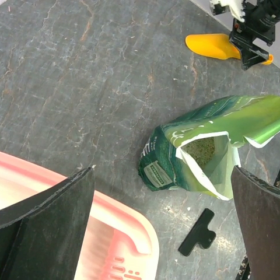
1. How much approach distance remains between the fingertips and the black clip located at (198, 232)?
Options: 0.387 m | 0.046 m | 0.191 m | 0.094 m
0.094 m
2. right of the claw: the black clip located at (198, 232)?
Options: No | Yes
Yes
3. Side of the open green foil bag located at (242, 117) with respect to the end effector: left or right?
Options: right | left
right
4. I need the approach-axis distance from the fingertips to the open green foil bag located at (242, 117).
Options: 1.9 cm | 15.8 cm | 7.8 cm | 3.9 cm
15.8 cm
